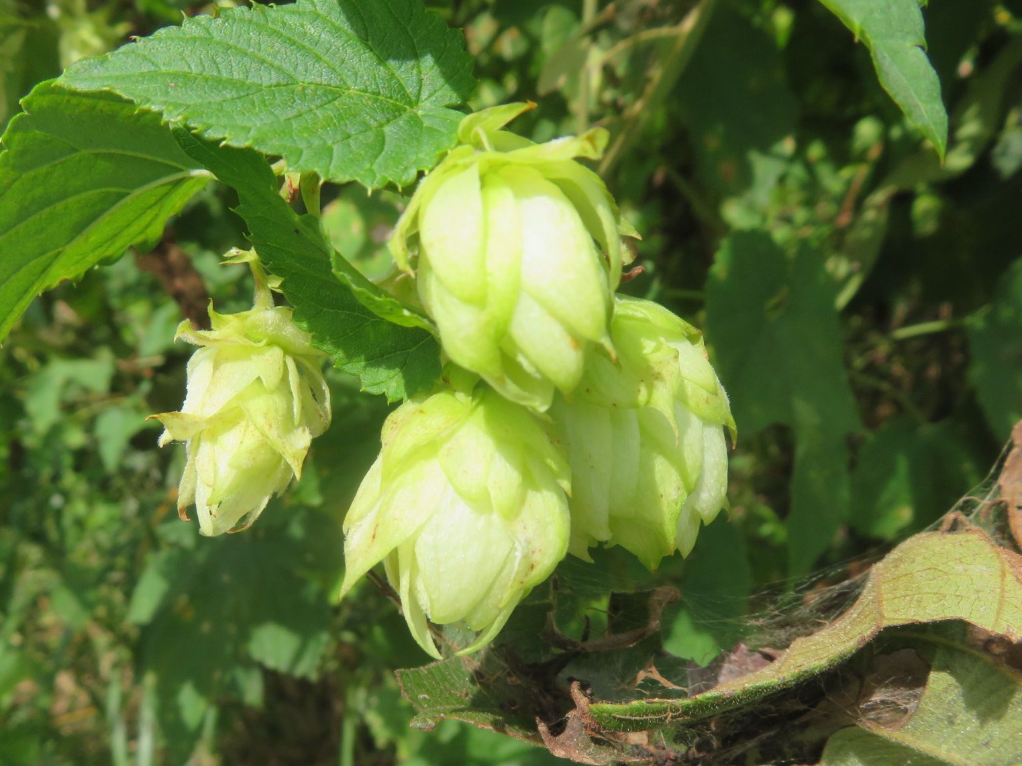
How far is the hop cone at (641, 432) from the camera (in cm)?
13.5
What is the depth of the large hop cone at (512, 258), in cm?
12.2
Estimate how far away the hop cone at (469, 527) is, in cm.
13.2
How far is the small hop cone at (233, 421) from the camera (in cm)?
14.7
